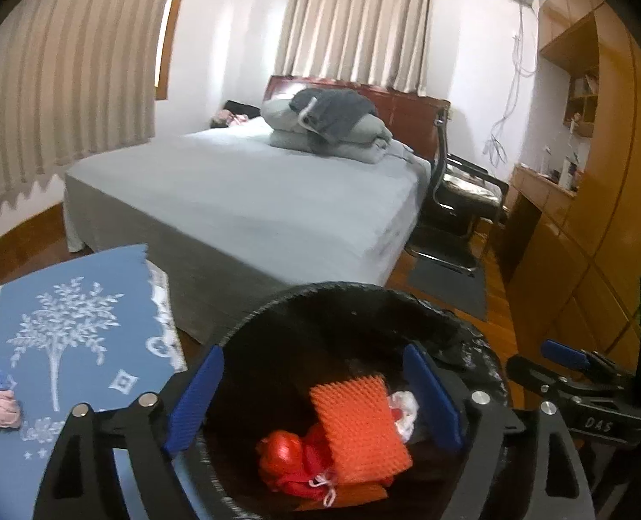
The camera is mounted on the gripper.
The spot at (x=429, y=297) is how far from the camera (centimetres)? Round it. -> Approximately 121 centimetres.
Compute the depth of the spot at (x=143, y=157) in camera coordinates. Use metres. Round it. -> Approximately 1.02 metres.
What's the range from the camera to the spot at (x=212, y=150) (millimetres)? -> Approximately 1226 millimetres.
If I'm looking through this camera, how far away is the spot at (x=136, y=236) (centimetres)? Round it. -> Approximately 69 centimetres.
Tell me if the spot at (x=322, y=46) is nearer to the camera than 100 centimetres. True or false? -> False.
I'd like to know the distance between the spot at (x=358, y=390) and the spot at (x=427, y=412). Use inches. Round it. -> Approximately 10 inches.
